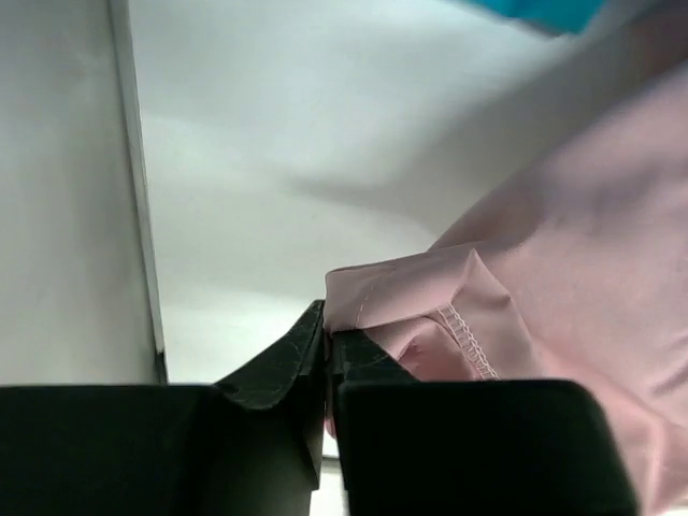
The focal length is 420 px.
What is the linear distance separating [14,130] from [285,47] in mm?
111

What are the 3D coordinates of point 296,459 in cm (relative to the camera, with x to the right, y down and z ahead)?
(-0.7, 2.8, 6.1)

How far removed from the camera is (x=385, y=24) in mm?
173

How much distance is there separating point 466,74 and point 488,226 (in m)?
0.069

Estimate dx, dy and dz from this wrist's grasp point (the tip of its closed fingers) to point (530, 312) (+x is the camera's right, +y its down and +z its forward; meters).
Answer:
(0.080, 0.003, 0.020)

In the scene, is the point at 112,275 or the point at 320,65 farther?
the point at 112,275

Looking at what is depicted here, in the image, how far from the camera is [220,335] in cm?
26.8

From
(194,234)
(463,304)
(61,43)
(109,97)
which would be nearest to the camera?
(463,304)

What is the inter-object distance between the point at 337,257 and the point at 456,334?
4.11 inches

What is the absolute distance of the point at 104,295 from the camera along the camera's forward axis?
241 mm

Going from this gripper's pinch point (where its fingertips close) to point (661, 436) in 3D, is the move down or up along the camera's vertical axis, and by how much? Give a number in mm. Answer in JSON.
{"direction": "down", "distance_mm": 59}

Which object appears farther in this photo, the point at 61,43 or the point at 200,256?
the point at 200,256

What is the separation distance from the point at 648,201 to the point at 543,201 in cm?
4.6

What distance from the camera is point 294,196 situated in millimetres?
215

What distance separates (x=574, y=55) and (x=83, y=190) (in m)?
0.231

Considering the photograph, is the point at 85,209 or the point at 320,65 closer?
the point at 320,65

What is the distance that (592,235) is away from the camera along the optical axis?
6.87 inches

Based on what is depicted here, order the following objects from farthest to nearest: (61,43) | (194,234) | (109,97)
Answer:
(194,234)
(109,97)
(61,43)

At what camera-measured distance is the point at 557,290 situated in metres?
0.174

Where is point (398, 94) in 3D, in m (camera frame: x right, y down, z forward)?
(0.023, -0.076, 0.187)

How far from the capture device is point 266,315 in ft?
0.846

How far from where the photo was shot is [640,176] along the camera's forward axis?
0.172 metres

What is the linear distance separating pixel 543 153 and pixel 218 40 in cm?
15.6

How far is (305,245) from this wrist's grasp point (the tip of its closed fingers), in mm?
87

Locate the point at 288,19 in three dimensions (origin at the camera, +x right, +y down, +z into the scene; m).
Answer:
(-0.024, -0.101, 0.173)

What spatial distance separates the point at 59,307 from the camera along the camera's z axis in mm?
204

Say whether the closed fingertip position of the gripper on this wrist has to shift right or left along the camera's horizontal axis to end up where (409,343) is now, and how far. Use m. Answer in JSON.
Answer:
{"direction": "right", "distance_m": 0.026}
